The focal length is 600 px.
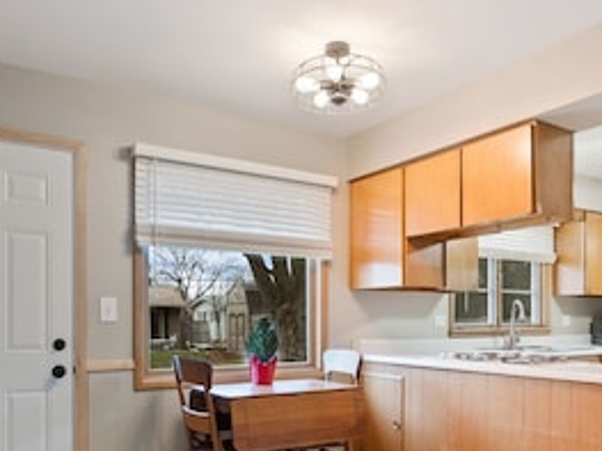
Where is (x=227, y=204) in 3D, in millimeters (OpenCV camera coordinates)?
(-443, -96, 3742)

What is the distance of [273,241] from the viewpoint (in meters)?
3.90

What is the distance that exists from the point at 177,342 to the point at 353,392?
44.3 inches

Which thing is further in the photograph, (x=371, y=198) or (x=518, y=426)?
(x=371, y=198)

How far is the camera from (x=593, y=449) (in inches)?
96.9

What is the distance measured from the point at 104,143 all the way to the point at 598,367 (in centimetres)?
284

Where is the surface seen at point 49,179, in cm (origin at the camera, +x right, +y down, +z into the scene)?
(-132, -21, 325)

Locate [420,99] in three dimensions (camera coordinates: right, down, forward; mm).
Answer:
(708, -704, 3676)

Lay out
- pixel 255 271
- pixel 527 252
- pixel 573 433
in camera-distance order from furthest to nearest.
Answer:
pixel 527 252, pixel 255 271, pixel 573 433

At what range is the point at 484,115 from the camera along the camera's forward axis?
3.32 metres

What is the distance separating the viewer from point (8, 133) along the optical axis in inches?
125

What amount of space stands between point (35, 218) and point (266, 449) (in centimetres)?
170

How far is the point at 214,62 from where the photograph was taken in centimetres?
320

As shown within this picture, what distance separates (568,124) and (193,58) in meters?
1.92

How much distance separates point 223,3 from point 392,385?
2.36 m

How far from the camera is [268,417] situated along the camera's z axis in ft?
9.67

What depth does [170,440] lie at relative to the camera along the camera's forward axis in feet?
10.9

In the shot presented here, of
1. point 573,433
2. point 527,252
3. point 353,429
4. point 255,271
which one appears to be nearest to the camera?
point 573,433

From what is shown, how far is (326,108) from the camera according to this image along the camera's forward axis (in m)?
2.96

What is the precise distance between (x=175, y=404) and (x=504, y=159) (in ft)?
7.52

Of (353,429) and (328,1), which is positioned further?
(353,429)

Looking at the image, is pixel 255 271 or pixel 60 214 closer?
pixel 60 214

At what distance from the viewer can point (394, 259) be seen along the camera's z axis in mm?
3890
